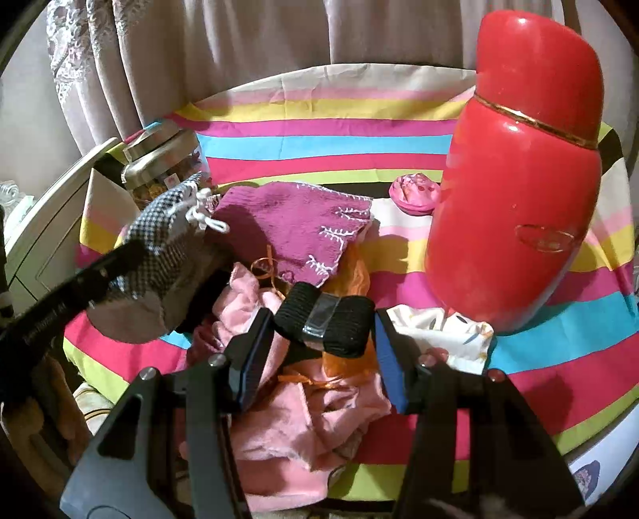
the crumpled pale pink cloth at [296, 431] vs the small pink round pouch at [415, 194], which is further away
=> Out of the crumpled pale pink cloth at [296, 431] and the small pink round pouch at [415, 194], the one further from the camera is the small pink round pouch.
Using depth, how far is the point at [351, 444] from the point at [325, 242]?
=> The point at [351, 444] and the point at [325, 242] sit about 15.0 centimeters from each other.
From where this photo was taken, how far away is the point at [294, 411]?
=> Seen from the camera, the point at [294, 411] lies at a depth of 13.0 centimeters.
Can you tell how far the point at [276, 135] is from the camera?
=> Seen from the camera, the point at [276, 135] lies at a depth of 49.1 centimeters.
